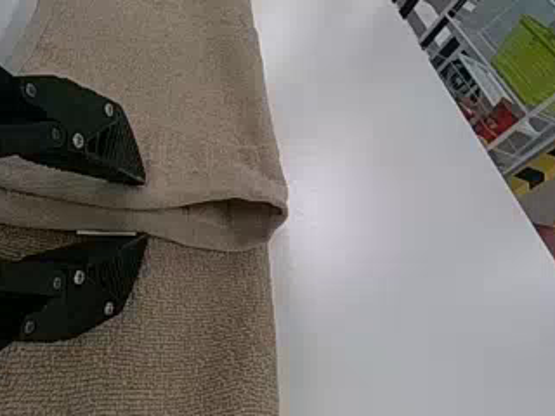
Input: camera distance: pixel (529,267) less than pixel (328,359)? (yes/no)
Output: No
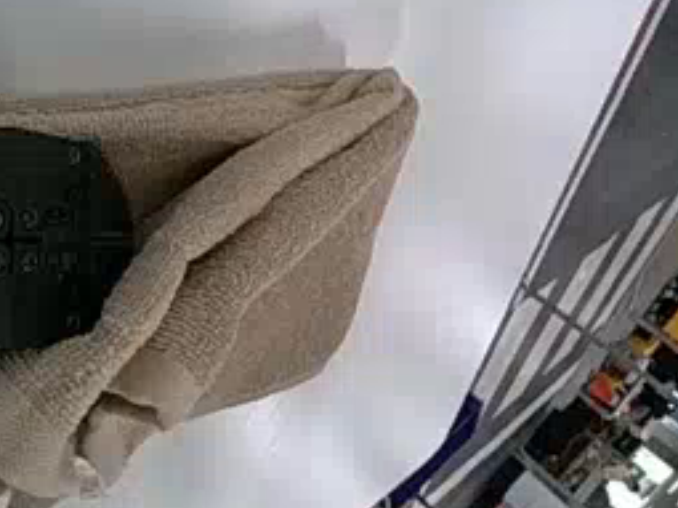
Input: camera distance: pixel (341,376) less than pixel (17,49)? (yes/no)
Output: No
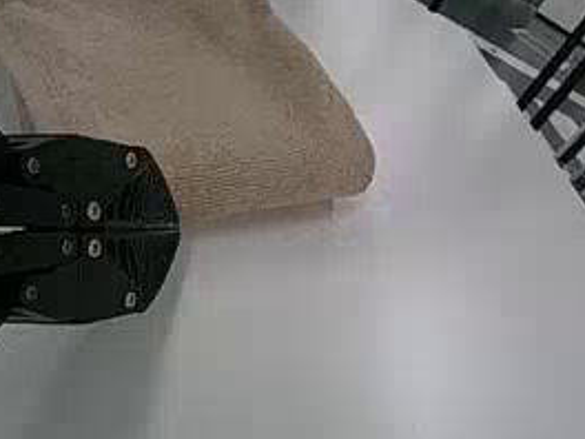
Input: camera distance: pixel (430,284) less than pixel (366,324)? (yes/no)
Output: No
